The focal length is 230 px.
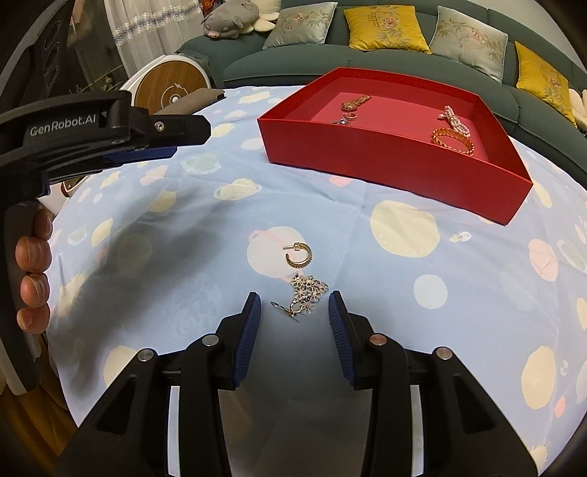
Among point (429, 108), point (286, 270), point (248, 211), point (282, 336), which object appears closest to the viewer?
point (282, 336)

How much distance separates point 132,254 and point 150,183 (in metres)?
0.115

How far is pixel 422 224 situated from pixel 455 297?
60 millimetres

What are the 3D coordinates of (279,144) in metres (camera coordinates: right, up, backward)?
(-0.013, 0.085, -0.193)

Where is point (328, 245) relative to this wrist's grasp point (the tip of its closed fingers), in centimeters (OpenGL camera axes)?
(2.2, 3.2, -2.1)

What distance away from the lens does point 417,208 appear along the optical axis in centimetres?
15.6

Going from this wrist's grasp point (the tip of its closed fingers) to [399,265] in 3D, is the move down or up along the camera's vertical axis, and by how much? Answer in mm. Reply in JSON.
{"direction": "up", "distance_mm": 19}

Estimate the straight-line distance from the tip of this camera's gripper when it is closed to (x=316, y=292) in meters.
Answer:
0.013

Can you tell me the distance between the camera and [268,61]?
83.1 cm

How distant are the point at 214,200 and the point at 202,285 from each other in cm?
8.5

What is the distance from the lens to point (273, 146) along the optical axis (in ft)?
0.653

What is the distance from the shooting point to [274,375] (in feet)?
0.345

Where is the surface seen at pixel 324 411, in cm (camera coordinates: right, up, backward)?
(1.5, -8.9, -8.9)

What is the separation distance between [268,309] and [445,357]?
0.325 ft

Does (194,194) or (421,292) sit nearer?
(421,292)

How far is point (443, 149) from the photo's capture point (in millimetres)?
121

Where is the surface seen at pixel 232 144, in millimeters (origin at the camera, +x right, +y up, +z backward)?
(-78, 119, -260)

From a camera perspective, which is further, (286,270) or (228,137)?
(228,137)

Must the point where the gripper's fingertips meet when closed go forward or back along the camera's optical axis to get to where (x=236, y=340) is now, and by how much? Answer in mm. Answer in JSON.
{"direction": "back", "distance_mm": 49}

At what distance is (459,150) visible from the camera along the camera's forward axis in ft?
0.642

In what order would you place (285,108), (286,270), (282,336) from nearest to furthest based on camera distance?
(282,336) → (286,270) → (285,108)

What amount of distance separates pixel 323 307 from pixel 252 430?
3.28 inches

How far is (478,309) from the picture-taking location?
102mm

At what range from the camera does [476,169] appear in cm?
11.5

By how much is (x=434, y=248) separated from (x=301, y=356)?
11.1 cm

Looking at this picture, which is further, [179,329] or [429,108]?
[429,108]

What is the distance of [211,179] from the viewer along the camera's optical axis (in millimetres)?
219
